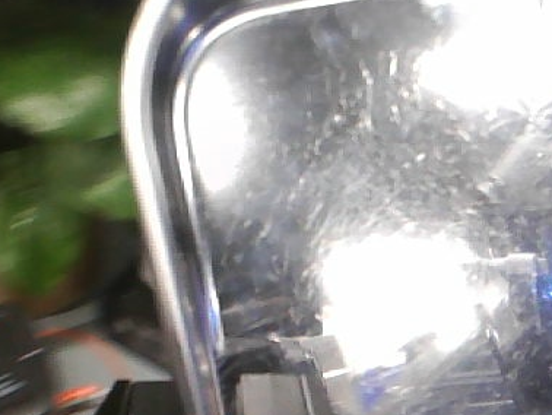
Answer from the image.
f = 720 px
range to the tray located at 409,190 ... 14.1 cm.
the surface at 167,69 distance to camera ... 12.3 cm.
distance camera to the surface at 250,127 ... 13.1 cm.
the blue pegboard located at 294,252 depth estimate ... Not visible.
